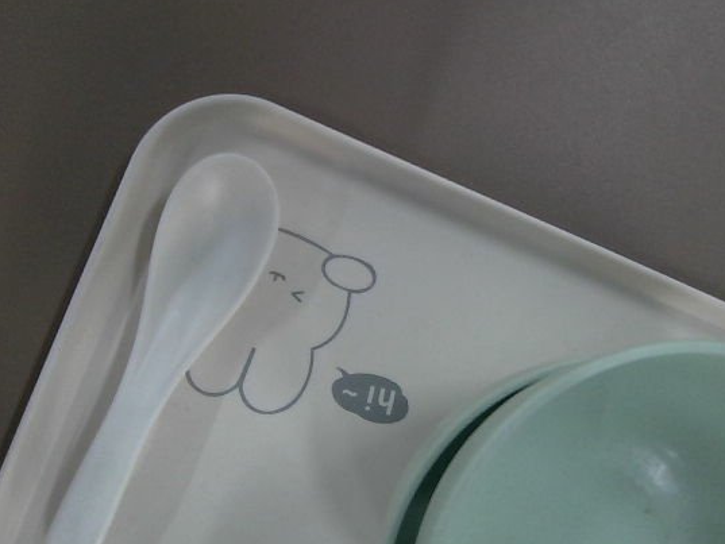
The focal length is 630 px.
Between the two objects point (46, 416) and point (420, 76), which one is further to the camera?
point (420, 76)

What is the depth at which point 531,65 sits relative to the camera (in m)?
0.230

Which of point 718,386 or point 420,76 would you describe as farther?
point 420,76

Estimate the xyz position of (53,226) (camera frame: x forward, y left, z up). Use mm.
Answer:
(211, 104, 15)

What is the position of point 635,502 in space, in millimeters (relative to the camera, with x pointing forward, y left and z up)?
(196, -86, -73)

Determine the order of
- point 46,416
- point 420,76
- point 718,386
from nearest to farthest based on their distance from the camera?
point 718,386 < point 46,416 < point 420,76

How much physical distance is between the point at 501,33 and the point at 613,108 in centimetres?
5.0

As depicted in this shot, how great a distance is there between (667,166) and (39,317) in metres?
0.231

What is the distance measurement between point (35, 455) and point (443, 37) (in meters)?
0.200

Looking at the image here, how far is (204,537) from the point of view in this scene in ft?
0.707

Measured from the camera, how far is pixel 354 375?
221 millimetres

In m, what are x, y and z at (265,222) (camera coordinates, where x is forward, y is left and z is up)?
(0.199, 0.031, 0.016)

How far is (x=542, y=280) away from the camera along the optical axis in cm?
22.9

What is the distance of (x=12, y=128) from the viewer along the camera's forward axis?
210 millimetres

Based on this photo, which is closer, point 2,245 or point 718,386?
point 718,386

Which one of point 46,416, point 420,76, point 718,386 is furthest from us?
point 420,76

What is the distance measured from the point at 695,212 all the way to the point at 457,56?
108mm

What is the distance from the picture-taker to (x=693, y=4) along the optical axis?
237 millimetres

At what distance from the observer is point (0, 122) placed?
0.686 ft

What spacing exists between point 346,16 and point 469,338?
12.2 cm

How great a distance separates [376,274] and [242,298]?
48 mm

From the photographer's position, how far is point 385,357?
0.731ft

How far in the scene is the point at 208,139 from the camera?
0.213 meters
